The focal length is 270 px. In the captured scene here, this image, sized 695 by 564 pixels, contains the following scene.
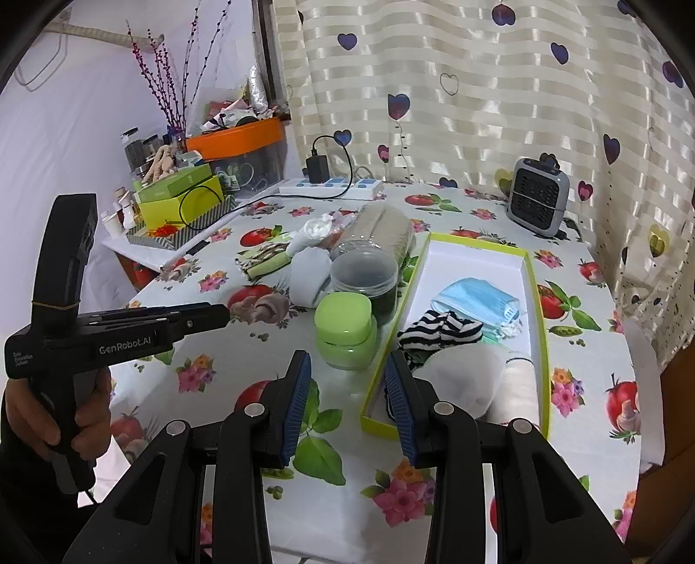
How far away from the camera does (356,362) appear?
0.237m

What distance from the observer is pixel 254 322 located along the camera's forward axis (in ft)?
1.036

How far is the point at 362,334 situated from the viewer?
0.217 m

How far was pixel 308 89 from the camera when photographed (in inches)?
21.78

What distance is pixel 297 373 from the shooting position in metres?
0.100

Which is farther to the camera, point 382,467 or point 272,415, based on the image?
point 382,467

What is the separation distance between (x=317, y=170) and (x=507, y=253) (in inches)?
18.37

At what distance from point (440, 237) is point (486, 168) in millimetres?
319

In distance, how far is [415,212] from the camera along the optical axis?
0.499 metres

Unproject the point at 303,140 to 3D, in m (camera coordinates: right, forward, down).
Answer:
(-0.122, 0.684, -0.438)

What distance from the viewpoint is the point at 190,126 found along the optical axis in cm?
58.8

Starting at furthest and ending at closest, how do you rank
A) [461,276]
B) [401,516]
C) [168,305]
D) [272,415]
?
[168,305], [461,276], [401,516], [272,415]

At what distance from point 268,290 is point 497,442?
33.7 cm

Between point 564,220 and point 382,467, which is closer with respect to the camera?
point 382,467

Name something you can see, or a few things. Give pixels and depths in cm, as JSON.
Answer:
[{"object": "white sock", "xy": [460, 373], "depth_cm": 16.1}, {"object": "yellow-green box", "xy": [537, 303], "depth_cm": 24.3}]

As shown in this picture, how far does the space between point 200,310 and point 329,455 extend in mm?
153

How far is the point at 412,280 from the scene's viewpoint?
29.5 centimetres

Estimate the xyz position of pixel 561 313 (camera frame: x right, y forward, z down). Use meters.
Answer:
(0.278, 0.261, 0.029)
